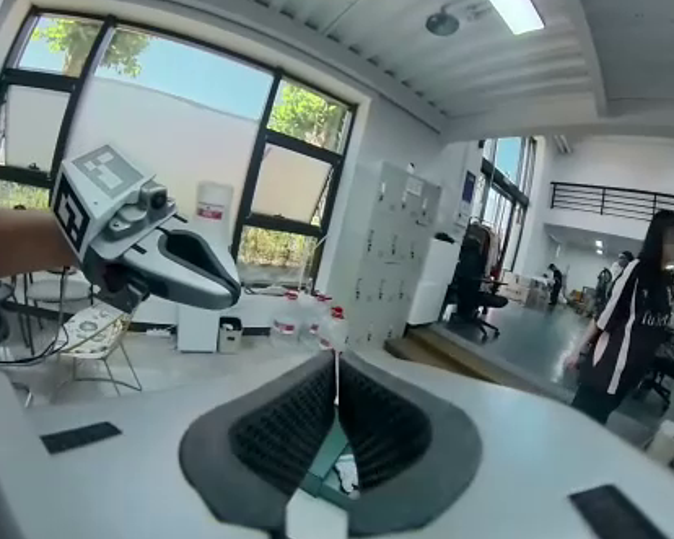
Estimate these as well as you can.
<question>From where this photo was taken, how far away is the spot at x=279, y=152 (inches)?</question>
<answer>Looks like 95.0in.</answer>
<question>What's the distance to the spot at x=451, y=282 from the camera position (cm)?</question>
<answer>Roughly 333.6cm.</answer>
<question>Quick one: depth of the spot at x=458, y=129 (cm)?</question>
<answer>It's roughly 281.1cm from the lens.</answer>
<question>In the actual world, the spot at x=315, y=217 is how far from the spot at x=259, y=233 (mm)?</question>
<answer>Somewhere around 687mm.</answer>
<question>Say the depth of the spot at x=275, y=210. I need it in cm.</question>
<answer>Around 261.8cm.</answer>
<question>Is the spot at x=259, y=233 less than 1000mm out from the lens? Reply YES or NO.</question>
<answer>NO</answer>
